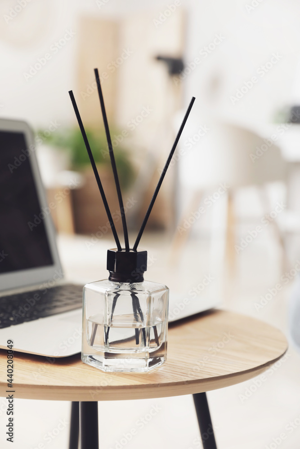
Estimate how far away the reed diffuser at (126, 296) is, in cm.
92.0
